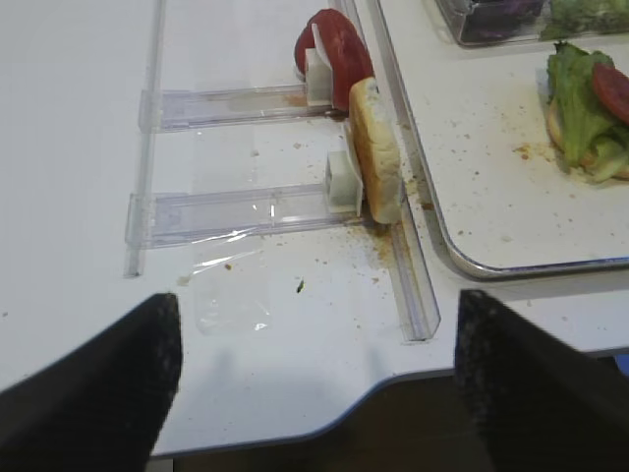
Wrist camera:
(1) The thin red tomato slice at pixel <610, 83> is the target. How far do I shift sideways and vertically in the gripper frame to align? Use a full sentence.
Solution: It's 20.4 centimetres to the right and 3.2 centimetres up in the gripper's frame.
